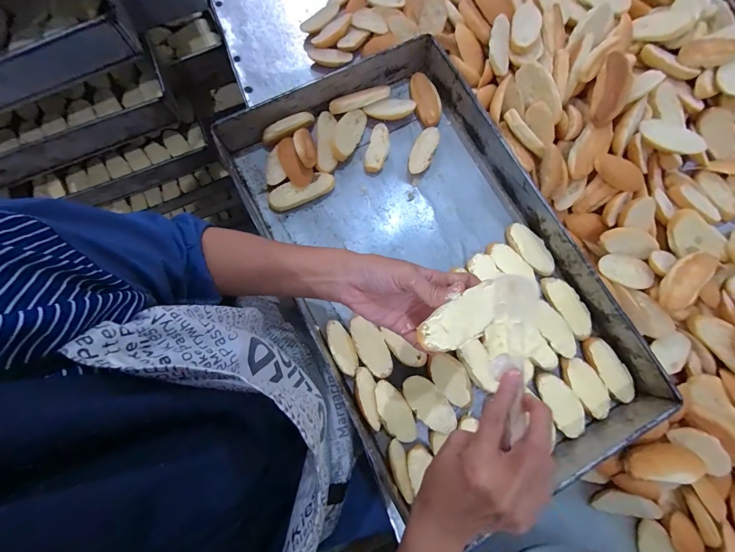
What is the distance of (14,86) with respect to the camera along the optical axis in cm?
38.3

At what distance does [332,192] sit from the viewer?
0.492 m

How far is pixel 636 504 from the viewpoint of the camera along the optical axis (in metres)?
0.398

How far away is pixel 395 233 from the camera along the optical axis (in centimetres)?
49.0

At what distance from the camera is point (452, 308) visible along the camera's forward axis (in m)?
0.280

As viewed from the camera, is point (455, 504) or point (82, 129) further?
point (82, 129)

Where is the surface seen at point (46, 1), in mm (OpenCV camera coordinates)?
(-411, -350, 404)

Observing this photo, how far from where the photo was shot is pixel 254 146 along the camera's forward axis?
0.501 metres

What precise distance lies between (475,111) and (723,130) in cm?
38.5

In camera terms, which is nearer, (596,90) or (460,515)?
(460,515)

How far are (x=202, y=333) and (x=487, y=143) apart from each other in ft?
1.523

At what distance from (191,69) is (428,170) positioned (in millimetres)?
485

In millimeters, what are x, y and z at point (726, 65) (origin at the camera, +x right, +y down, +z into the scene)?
(518, -303, 456)

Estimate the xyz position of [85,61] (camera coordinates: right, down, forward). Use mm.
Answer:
(-356, -271, 399)

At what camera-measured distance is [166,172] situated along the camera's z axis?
61.3cm

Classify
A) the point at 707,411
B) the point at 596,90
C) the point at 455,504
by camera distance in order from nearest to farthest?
1. the point at 455,504
2. the point at 707,411
3. the point at 596,90

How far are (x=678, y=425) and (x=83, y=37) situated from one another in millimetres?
870

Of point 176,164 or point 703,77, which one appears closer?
point 703,77

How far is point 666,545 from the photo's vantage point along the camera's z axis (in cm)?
39.5

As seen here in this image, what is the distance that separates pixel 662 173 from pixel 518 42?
289mm

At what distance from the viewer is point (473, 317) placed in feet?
0.930

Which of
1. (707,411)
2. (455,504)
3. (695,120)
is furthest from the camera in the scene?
(695,120)

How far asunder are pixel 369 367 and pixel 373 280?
0.184 metres
